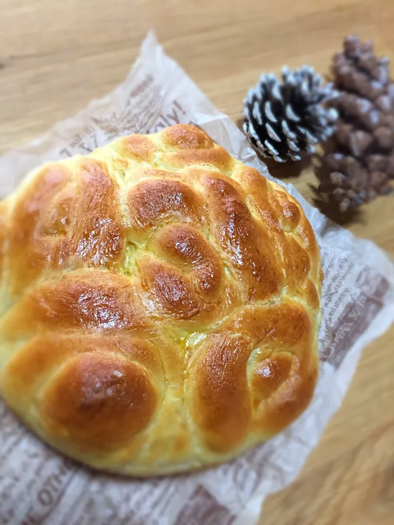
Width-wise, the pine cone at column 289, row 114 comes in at 56 millimeters.
